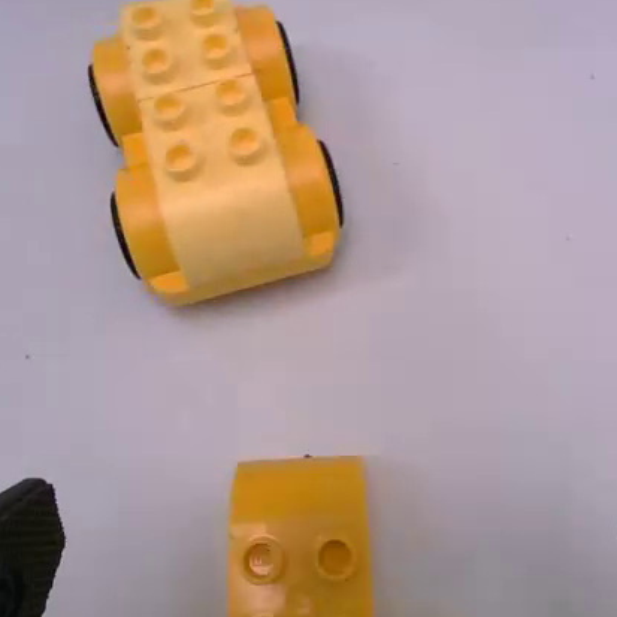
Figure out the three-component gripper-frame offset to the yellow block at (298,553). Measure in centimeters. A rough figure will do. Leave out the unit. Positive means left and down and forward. 1, 3, 2
